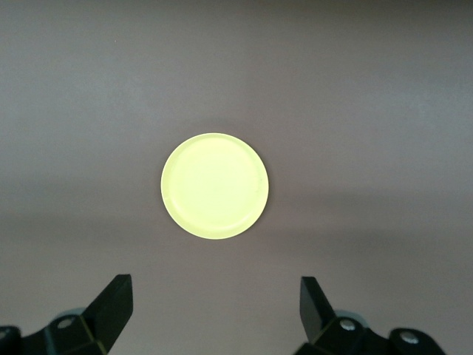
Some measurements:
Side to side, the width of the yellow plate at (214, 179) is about 18.7 centimeters.
